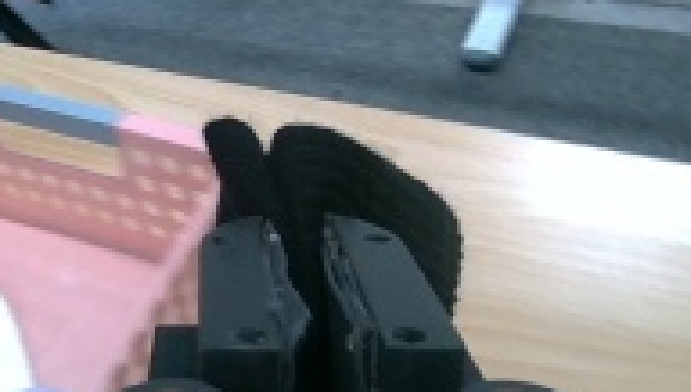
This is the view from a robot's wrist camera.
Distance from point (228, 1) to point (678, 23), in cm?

86.9

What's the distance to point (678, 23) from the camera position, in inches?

61.5

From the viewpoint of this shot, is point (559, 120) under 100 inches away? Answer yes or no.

yes

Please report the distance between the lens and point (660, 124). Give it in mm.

1380

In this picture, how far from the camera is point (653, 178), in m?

0.421

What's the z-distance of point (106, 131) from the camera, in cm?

34.3

